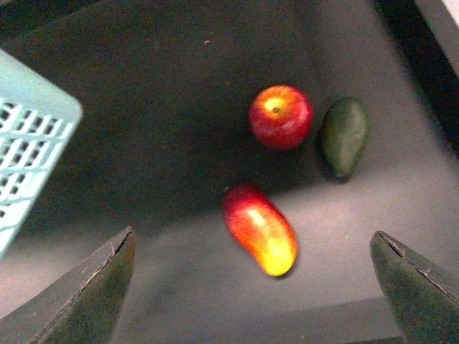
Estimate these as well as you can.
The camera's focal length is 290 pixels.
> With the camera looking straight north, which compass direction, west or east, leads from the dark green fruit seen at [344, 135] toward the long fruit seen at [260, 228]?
west
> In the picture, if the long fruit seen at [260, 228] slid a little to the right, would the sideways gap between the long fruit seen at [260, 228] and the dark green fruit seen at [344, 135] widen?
no
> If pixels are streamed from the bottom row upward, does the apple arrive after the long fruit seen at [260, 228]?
yes
